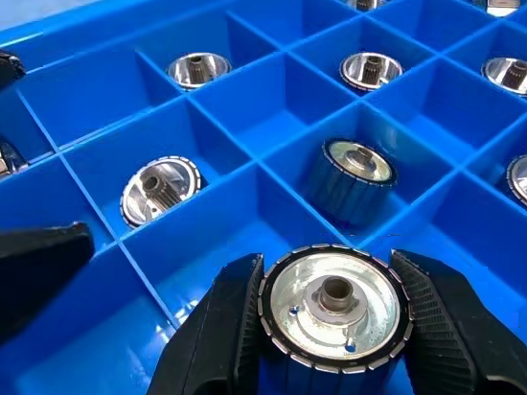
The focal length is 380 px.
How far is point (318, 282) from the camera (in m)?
0.086
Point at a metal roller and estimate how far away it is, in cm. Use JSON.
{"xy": [333, 321], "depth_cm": 8.0}
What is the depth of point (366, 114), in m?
0.157
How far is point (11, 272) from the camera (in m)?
0.073
